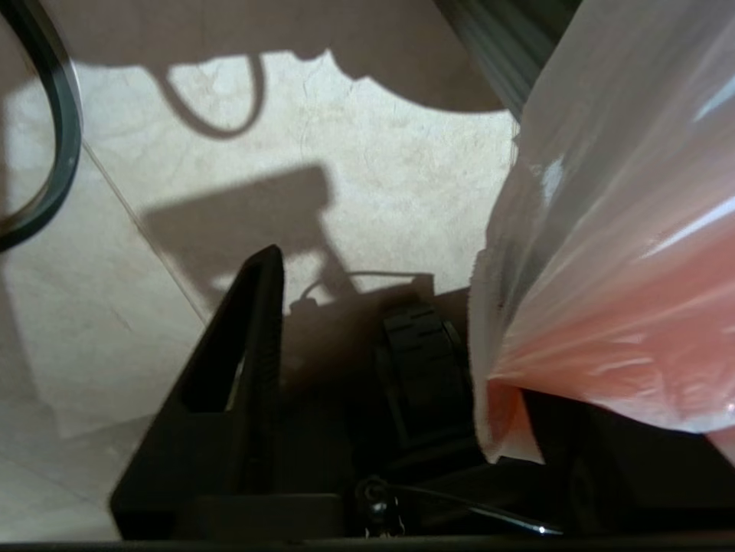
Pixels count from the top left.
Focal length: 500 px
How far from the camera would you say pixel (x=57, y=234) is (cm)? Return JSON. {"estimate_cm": 36.7}
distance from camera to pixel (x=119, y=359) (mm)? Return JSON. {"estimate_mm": 482}
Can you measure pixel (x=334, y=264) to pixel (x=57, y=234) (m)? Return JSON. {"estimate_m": 0.222}
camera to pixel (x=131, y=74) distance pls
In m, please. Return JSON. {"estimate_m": 0.298}
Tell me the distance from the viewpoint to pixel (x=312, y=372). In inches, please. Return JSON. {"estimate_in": 22.5}
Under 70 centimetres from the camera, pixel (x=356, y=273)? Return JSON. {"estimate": true}
